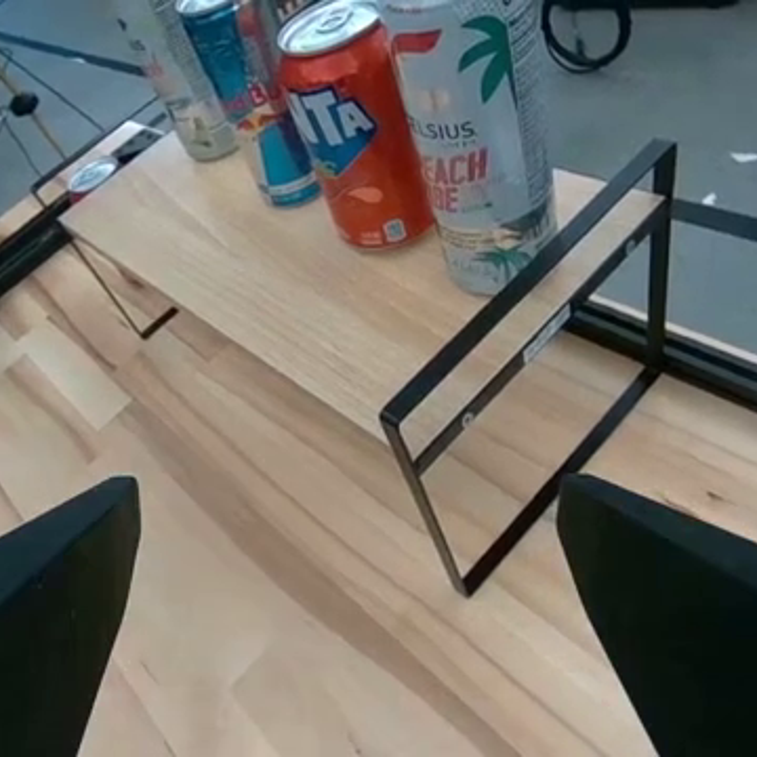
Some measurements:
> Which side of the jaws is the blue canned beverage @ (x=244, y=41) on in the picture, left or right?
left
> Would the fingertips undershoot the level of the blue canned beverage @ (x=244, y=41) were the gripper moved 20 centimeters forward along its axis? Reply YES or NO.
YES
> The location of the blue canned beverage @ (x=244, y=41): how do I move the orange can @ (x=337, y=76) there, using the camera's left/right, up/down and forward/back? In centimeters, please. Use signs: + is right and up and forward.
[-4.7, 4.7, 6.1]
